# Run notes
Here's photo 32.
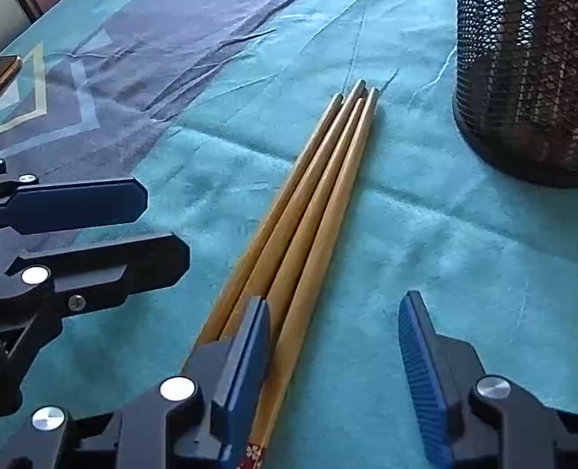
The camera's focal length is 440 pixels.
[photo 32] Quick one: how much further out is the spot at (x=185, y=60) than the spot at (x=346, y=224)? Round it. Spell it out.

eight centimetres

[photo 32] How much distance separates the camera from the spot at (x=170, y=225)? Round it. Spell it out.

seventeen centimetres

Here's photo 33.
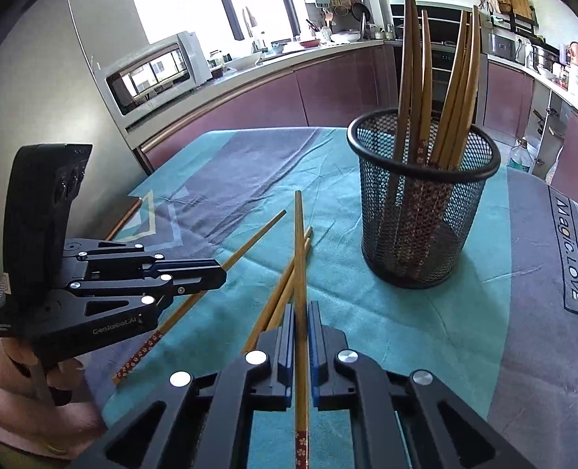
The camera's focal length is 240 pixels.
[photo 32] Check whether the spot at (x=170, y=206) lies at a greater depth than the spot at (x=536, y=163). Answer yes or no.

yes

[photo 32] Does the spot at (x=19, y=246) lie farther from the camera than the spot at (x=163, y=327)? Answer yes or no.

yes

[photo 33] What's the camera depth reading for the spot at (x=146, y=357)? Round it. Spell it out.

sixteen centimetres

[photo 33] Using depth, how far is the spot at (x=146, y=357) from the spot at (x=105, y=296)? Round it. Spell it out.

nine centimetres

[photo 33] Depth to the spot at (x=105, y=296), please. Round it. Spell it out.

ten centimetres

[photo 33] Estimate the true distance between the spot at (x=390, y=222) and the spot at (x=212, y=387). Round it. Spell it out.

twelve centimetres

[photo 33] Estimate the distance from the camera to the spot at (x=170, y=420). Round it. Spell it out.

four centimetres

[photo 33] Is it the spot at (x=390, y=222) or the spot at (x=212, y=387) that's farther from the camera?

the spot at (x=390, y=222)

